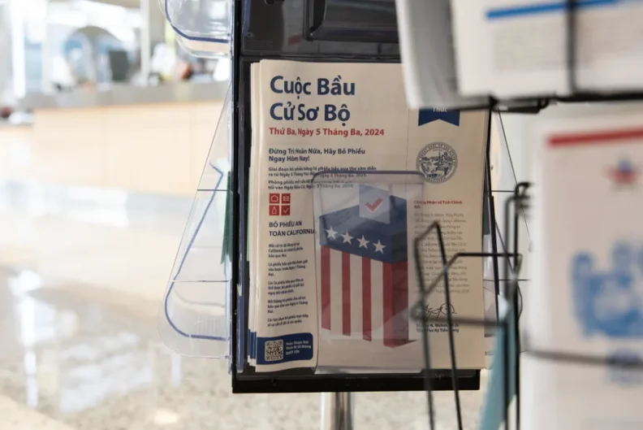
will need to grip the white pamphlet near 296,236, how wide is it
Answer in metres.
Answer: 0.201
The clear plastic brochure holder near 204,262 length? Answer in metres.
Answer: 0.259
